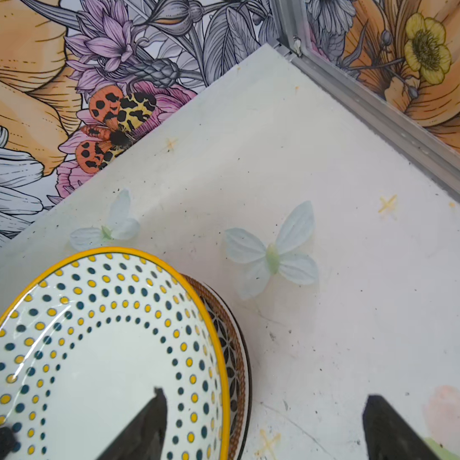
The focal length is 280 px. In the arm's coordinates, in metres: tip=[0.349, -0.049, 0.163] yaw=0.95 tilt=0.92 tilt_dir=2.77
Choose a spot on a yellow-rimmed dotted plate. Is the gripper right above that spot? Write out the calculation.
Yellow-rimmed dotted plate: pixel (106, 332)
Where the gripper would land: (327, 392)
Offset right in the image ≈ -0.170 m
Offset up in the image ≈ 0.041 m
Image right, in the arm's axes = (cos(yaw), sin(yaw)) = (cos(0.95), sin(0.95)) = (0.582, 0.813)
Image up, in the arm's axes = (-sin(yaw), cos(yaw)) = (-0.813, 0.582)
Move = offset right × image right + offset up × image up = -0.170 × (0.582, 0.813) + 0.041 × (-0.813, 0.582) = (-0.132, -0.114) m
Target = tip + move = (0.349, -0.049) + (-0.132, -0.114) = (0.217, -0.163) m
Distance to move = √((-0.132)² + (-0.114)²) = 0.174 m
Lined up (within 0.02 m)? 0.174 ≥ 0.02, so no
